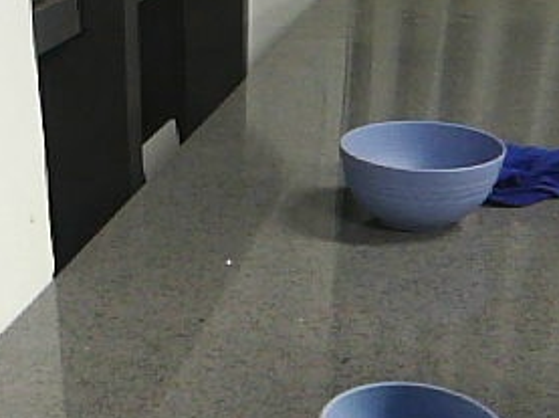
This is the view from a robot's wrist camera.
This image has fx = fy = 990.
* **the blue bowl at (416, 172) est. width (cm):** 12.7
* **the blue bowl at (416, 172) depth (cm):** 83.5
